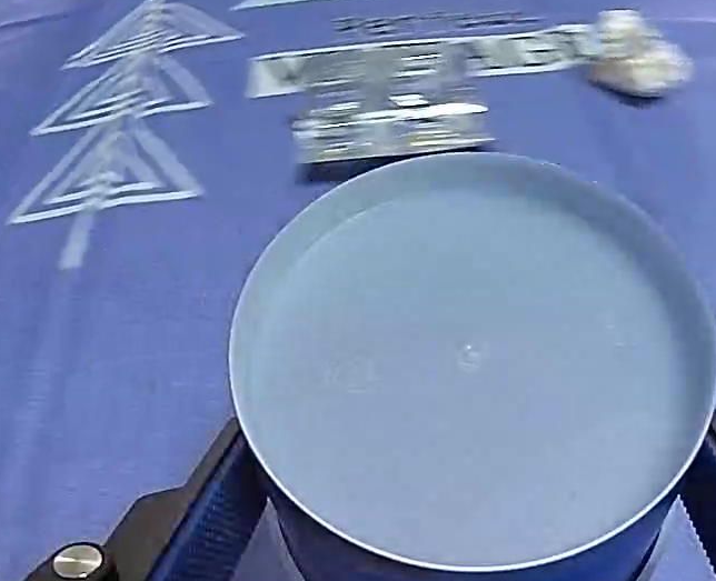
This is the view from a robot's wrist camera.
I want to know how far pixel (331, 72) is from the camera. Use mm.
306

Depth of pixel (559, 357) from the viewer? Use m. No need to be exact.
0.09

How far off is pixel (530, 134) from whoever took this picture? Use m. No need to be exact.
0.27

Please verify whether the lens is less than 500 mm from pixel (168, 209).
Yes

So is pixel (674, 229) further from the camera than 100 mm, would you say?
Yes

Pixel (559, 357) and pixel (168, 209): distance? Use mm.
199

